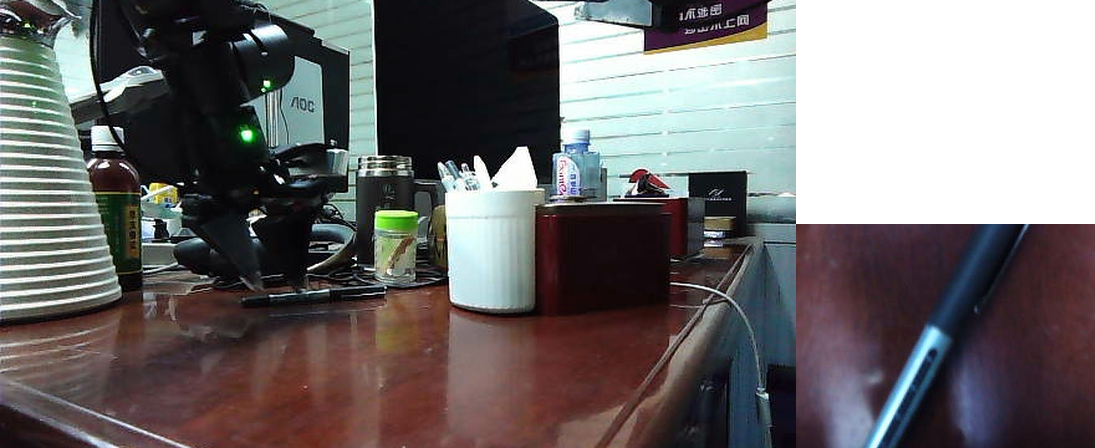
Quick one: depth of the silver grip at pixel x=908, y=399? Round it. Write numbers in words. Answer: eleven centimetres
Quick one: depth of the point at x=1057, y=397? Round it. Write numbers in words. Answer: twelve centimetres
Quick one: depth of the point at x=878, y=233? Round it. Write numbers in words. Answer: twelve centimetres
Quick one: depth of the point at x=975, y=375? Round it. Write numbers in words. Answer: twelve centimetres
